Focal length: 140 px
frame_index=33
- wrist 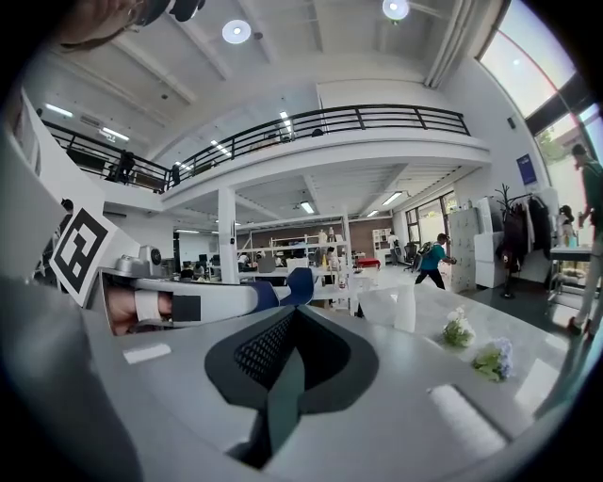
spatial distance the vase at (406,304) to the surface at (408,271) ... 5.7 meters.
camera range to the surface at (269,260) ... 2.4 meters.
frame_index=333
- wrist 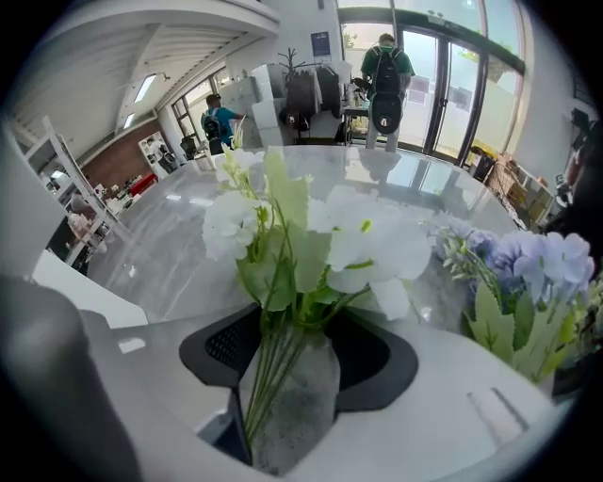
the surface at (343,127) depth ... 2.0 meters.
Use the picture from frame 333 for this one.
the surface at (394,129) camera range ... 1.1 meters.
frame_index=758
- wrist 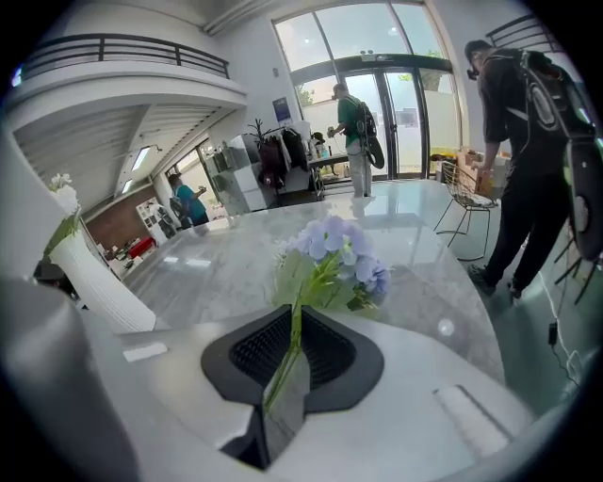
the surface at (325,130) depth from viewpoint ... 2.6 meters.
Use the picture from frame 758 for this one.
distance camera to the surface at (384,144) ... 2.4 meters.
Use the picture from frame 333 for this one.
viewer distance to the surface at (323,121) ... 2.2 meters.
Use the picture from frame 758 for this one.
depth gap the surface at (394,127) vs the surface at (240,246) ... 1.7 meters.
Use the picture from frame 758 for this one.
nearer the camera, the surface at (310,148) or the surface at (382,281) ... The surface at (382,281).
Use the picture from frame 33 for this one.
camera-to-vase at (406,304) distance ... 0.5 meters.
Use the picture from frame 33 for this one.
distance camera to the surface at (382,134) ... 1.7 meters.
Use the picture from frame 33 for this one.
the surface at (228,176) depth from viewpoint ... 2.4 meters.
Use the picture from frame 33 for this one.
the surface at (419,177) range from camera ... 2.9 meters.
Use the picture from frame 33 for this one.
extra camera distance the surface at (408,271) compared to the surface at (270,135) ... 2.0 meters.
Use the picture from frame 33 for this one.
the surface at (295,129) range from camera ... 2.4 meters.
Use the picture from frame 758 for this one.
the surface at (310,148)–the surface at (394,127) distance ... 1.8 meters.
